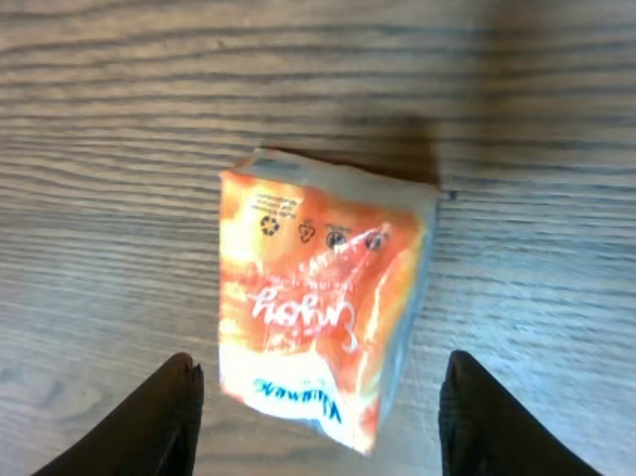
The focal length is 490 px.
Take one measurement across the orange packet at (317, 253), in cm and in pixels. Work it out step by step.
True size ≈ 7.3 cm
Opposite edges: (280, 417), (337, 166)
Size in pixels = sqrt((337 - 280)^2 + (417 - 166)^2) = 257 px
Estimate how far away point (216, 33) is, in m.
0.133
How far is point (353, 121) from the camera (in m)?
0.128
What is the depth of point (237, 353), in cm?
13.6
